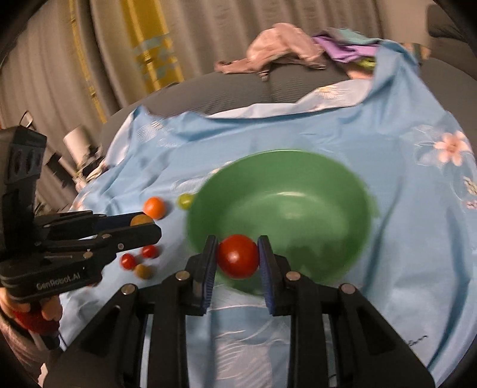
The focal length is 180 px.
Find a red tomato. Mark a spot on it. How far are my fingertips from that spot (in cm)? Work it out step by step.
Where the fingertips would meet: at (241, 245), depth ≈ 12.9 cm
Red tomato: at (237, 255), depth ≈ 10.7 cm
Forward = object depth − fingertip depth = 10.7 − 12.9 = -2.2 cm
Right of the fingertips ≈ -0.2 cm
Down from the fingertips ≈ 0.0 cm
Total distance = √(forward² + right² + down²) = √((-2.2)² + (-0.2)² + 0.0²) = 2.2 cm
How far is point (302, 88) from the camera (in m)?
0.465
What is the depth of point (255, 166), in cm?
27.4
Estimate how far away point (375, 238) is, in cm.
19.3
